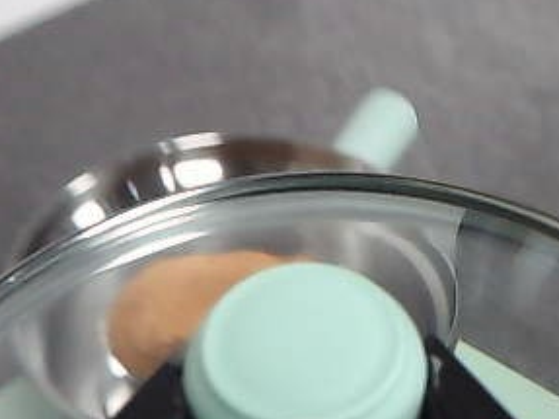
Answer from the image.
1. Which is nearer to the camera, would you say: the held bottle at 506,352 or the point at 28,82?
No held bottle in view, so I can't say.
2. Find a mint-green knob and give the pixel.
306,371
3. what is distance of the point at 219,285 to the camera
18.7 cm
